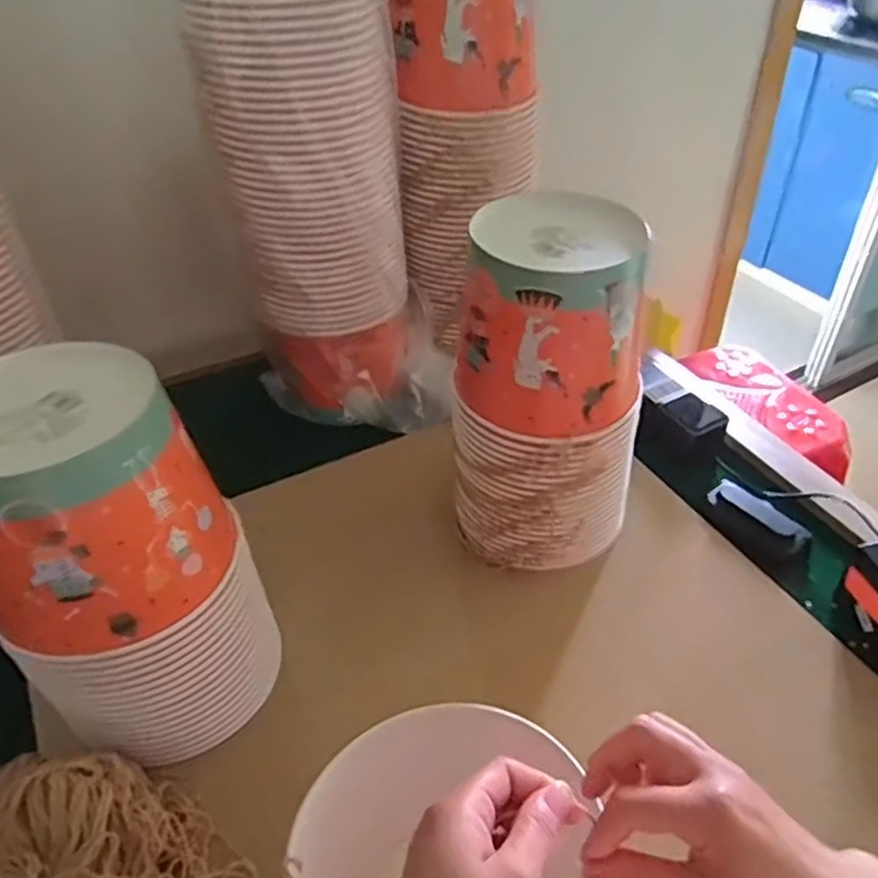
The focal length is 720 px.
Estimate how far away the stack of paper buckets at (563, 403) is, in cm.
60.6
